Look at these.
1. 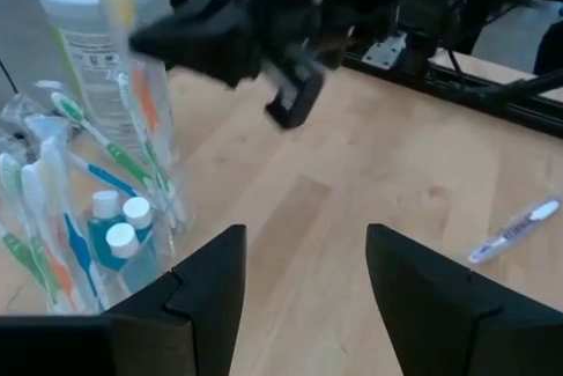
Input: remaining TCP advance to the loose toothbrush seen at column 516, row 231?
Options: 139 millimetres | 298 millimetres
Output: 298 millimetres
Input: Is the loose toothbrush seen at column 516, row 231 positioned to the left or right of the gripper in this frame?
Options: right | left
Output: right
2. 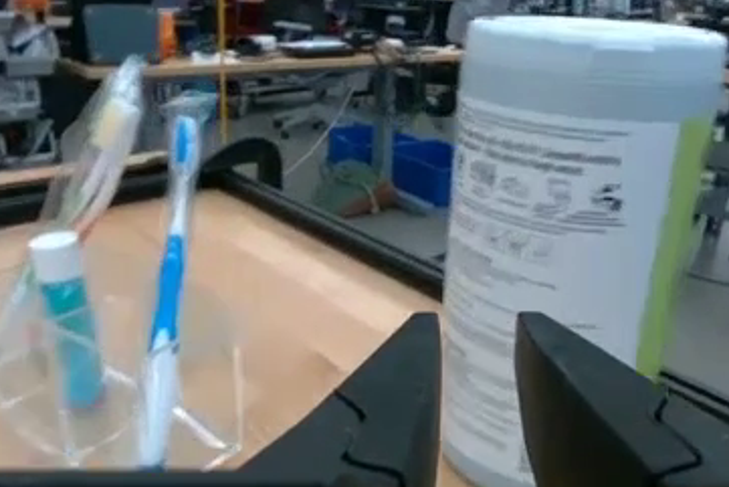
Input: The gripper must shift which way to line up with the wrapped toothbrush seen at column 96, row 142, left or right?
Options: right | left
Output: left
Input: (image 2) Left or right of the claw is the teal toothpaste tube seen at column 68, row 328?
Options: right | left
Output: left
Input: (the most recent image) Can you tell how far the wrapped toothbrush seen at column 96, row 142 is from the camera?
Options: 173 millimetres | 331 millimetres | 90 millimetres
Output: 331 millimetres
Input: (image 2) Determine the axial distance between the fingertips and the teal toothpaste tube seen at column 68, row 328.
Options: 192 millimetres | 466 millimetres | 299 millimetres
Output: 192 millimetres
